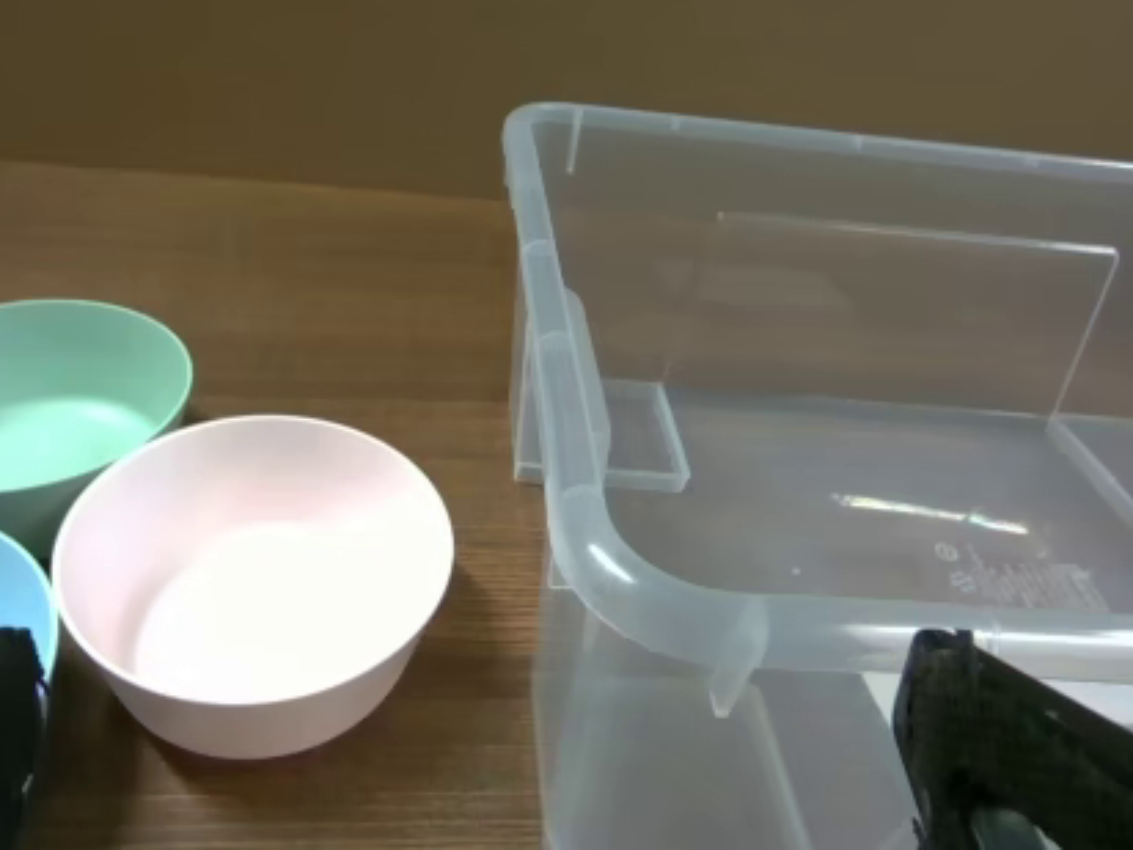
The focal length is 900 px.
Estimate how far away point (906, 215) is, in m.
0.39
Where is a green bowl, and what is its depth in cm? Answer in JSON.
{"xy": [28, 386], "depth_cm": 37.6}
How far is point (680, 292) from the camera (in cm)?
40.8
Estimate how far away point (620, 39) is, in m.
0.56
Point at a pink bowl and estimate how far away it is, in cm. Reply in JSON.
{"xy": [257, 546], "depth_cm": 32.2}
